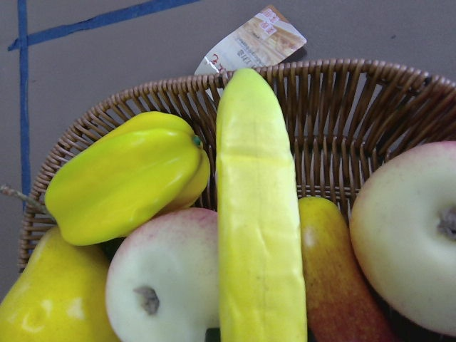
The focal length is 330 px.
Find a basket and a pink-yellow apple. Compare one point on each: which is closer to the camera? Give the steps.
Basket: pixel (355, 113), depth: about 18.6 cm
Pink-yellow apple: pixel (402, 221), depth: about 12.6 cm
Comparison: 12.6 < 18.6
Answer: pink-yellow apple
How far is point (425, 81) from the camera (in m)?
0.158
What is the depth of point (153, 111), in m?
0.202
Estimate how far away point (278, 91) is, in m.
0.184
